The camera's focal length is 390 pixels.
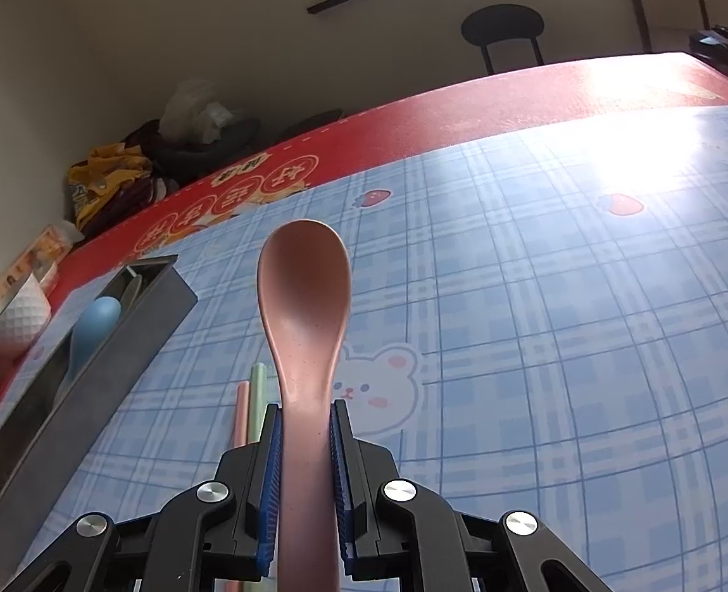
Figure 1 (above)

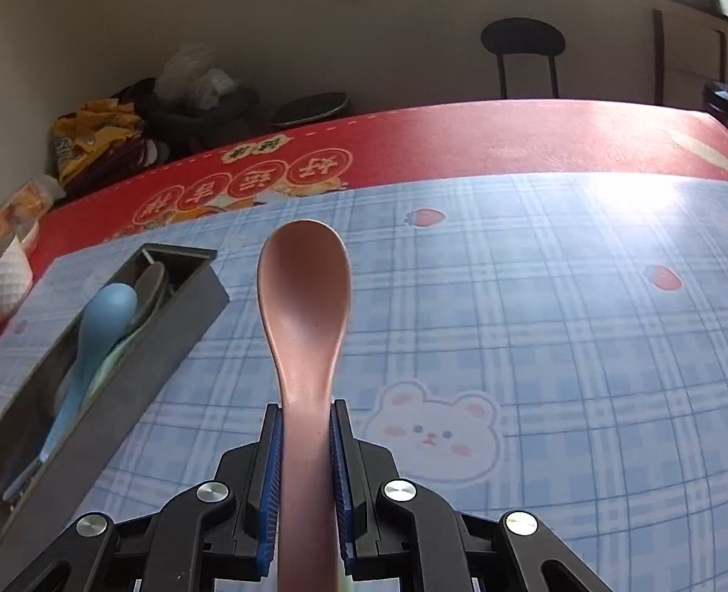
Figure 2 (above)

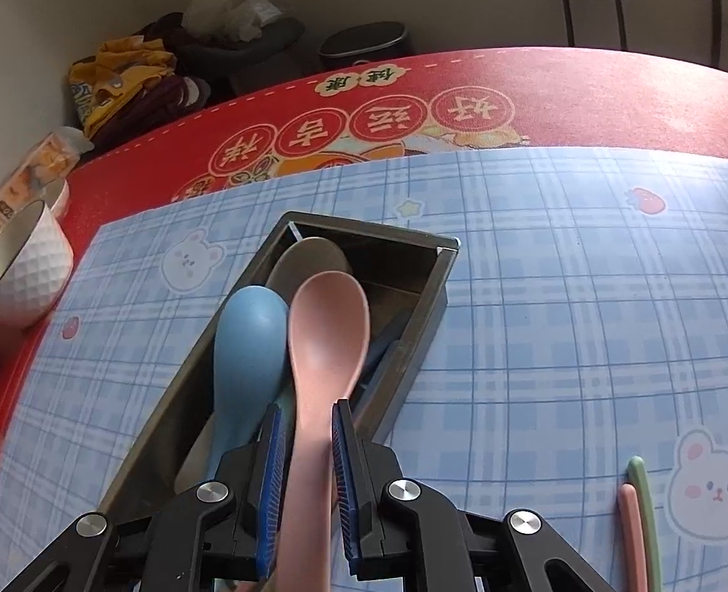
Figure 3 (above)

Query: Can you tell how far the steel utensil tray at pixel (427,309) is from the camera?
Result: Looks like 150 mm.
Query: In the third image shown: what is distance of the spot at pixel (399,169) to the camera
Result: Roughly 266 mm from the viewpoint.
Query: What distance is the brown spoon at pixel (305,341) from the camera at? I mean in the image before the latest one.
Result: Its depth is about 135 mm.
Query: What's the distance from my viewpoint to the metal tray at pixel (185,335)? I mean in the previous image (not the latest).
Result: Estimated at 233 mm.
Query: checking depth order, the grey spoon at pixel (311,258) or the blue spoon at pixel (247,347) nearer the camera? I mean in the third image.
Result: That's the blue spoon.
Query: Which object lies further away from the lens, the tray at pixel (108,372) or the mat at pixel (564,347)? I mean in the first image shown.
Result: The farther one is the tray.
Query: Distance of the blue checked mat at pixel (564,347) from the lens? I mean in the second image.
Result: The depth is 189 mm.
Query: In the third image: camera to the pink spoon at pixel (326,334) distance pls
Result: The depth is 140 mm.
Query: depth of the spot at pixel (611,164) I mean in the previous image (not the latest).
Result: I'd say 303 mm.
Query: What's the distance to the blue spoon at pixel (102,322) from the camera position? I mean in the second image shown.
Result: Somewhere near 226 mm.
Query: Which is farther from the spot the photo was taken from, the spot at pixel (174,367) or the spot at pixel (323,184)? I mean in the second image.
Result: The spot at pixel (323,184) is deeper.
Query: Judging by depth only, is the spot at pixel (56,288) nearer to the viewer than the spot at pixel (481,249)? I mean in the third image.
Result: Nope
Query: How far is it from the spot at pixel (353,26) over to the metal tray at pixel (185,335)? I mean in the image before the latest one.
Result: Approximately 1091 mm.
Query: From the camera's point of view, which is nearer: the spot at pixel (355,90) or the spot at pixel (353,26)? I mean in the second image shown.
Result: The spot at pixel (353,26), by the look of it.
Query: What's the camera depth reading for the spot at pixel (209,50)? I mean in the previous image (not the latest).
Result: The depth is 871 mm.
